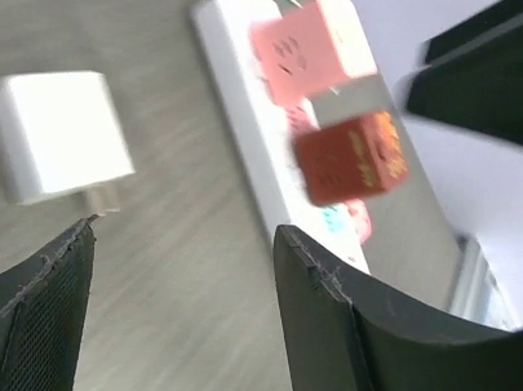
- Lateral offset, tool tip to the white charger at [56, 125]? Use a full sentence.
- Seen from the wrist camera, the white charger at [56, 125] is offset from the fingertips by 2.5 inches to the left.
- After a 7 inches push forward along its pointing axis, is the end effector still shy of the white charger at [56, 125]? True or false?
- False.
